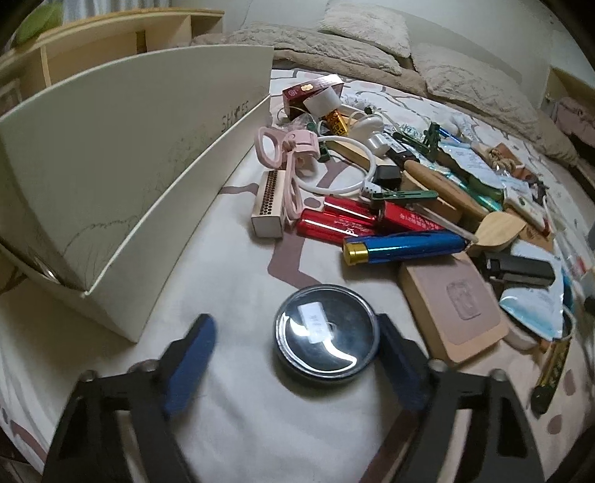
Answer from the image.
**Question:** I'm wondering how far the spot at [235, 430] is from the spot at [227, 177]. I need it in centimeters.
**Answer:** Approximately 18.5 cm.

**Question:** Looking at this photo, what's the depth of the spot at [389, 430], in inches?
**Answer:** Somewhere near 3.0 in.

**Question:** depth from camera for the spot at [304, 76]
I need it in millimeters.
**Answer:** It's 581 mm away.

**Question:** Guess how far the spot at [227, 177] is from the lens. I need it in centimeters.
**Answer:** About 19.5 cm from the camera.

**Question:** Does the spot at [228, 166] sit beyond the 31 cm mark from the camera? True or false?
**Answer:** false

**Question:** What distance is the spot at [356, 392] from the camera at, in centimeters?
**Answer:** Estimated at 9.0 cm.

